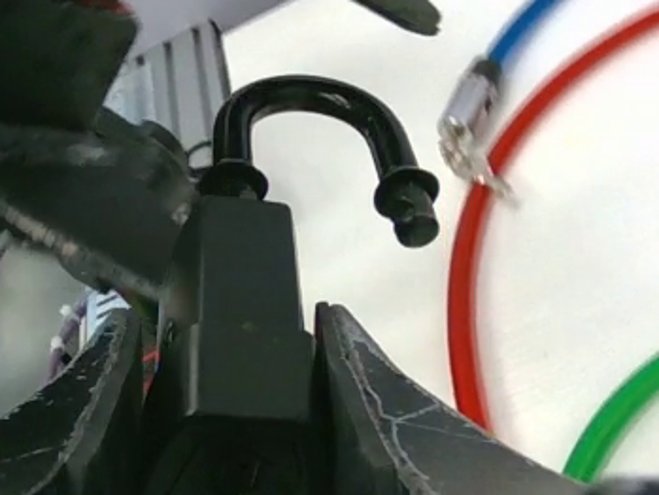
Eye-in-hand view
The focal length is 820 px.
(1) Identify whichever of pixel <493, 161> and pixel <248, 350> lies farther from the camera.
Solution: Pixel <493, 161> is deeper.
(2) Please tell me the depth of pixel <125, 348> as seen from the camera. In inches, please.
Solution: Maybe 4.7 inches.
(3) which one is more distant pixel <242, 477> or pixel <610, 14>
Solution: Pixel <610, 14> is the more distant one.
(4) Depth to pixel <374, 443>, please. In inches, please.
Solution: It's roughly 3.5 inches from the lens.
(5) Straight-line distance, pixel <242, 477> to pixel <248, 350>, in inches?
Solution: approx 0.7 inches
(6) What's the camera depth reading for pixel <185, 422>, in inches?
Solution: 3.7 inches from the camera.
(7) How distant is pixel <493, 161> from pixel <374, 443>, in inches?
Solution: 16.6 inches or so.
